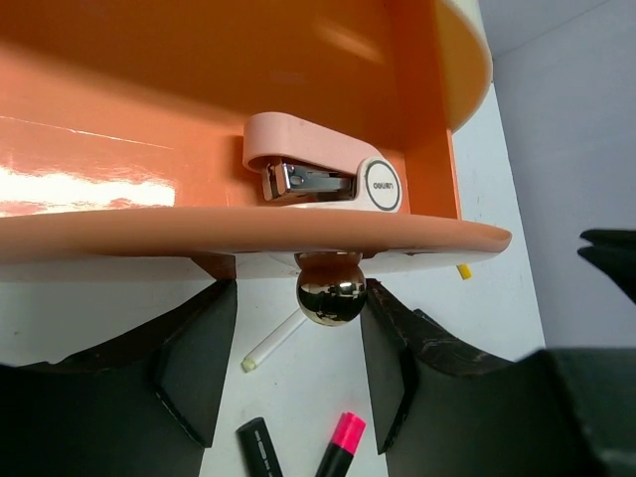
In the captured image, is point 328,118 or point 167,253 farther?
point 328,118

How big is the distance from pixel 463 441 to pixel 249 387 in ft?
0.984

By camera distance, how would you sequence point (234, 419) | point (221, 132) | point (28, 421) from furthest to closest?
point (234, 419) > point (221, 132) > point (28, 421)

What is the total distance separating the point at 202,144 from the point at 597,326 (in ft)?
2.681

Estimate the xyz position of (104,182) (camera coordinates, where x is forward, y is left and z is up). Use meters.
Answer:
(0.134, 0.071, 0.021)

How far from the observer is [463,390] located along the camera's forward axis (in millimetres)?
46

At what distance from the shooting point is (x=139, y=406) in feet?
0.219

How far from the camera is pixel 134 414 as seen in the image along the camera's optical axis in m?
0.065

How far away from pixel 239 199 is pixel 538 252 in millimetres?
790

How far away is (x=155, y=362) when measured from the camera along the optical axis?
7.4 cm

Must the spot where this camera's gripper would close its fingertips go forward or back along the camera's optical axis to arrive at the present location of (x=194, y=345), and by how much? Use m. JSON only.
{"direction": "back", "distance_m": 0.053}

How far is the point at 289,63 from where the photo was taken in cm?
17.8

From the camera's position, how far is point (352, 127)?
198 millimetres

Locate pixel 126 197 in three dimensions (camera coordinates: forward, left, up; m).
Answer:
(0.137, 0.065, 0.016)

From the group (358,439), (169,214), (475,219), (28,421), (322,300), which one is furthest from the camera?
(475,219)

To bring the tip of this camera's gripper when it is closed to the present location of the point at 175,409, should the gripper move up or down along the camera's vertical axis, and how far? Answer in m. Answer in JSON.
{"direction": "down", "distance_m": 0.020}

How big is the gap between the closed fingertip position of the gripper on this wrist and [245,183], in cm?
4.7

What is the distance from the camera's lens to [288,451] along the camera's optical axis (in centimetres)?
34.2

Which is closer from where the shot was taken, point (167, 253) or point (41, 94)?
point (167, 253)

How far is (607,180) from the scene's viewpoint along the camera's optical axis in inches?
27.24

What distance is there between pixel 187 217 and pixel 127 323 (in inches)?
9.49

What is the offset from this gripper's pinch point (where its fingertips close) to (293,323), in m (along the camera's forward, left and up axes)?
(0.218, 0.010, -0.060)

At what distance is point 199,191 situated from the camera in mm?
150

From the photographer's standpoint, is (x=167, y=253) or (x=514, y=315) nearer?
(x=167, y=253)

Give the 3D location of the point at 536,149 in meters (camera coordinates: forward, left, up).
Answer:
(0.782, -0.456, 0.187)

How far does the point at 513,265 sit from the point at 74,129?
727 millimetres

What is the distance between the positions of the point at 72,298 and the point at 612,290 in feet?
2.699
